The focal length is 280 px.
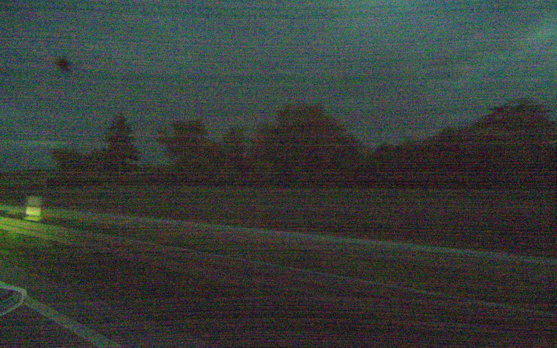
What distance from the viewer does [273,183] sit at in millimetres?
41816

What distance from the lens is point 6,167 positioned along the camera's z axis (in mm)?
23902

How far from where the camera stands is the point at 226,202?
19040 mm

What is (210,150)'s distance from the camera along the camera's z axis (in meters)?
55.9

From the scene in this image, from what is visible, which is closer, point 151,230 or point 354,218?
point 151,230

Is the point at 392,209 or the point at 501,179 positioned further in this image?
the point at 501,179

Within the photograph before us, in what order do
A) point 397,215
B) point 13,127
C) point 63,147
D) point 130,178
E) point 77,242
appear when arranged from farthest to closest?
point 63,147 > point 130,178 > point 13,127 > point 397,215 > point 77,242

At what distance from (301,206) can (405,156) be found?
2175cm

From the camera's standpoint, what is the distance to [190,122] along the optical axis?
69.0m

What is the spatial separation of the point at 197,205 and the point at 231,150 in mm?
36652

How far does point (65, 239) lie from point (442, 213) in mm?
12811

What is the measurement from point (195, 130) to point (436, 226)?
64651mm

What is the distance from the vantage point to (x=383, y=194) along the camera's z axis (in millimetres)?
23371

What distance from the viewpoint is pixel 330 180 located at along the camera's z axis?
3731 centimetres

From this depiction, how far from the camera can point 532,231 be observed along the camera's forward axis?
22.3 ft

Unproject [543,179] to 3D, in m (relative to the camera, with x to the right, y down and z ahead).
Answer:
(24.71, -0.01, 26.59)

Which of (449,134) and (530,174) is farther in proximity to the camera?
(449,134)

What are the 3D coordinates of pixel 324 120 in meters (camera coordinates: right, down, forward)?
(6.33, -7.78, 39.17)

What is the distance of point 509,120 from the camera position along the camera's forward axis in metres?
40.7

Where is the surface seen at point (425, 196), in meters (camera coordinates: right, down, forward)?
(10.54, 1.17, 20.46)

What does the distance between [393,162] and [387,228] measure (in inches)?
930

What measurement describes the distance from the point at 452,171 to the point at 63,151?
93317 millimetres

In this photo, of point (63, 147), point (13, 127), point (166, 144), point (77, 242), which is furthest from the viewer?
point (63, 147)
